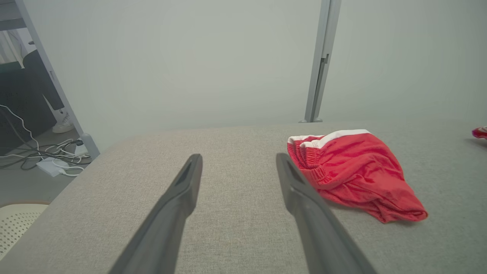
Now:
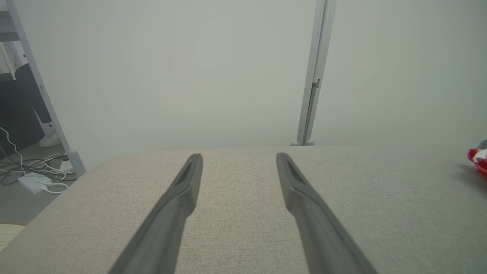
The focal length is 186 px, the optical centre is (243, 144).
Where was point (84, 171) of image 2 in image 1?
[98, 153]
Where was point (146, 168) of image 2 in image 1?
[159, 146]
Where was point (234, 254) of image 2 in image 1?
[247, 218]
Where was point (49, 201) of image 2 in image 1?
[68, 183]
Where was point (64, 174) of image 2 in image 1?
[79, 158]
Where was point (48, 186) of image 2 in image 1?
[66, 170]
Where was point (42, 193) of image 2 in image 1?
[60, 176]
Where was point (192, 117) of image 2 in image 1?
[199, 97]
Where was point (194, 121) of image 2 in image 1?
[201, 101]
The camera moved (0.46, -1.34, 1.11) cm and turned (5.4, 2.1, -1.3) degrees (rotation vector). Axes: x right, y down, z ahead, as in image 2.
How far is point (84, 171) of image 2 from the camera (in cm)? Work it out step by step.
Same point in image 1: (98, 153)
Lens distortion: too large to triangulate
Depth ≈ 80.4 cm
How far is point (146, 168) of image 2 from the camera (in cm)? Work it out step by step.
Same point in image 1: (159, 146)
Lens distortion: small
With the camera's turn undone = (159, 146) rotated by (-5.4, -2.1, 1.3) degrees = (150, 162)
Parallax in y = 162 − 168 = -6 px, too small to triangulate
Depth ≈ 40.9 cm
